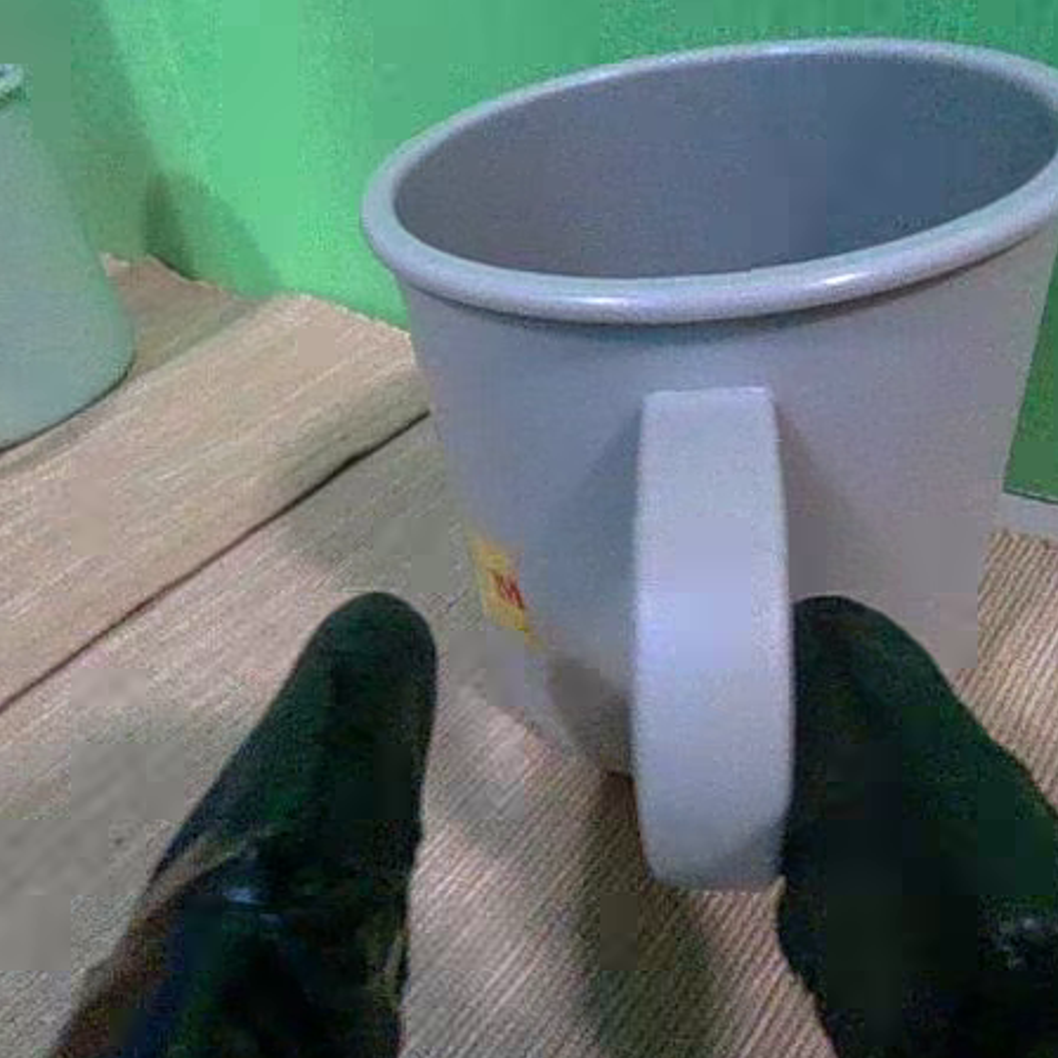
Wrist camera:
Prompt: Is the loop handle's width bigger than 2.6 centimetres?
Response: no

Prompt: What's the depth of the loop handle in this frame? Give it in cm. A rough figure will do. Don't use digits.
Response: nine centimetres

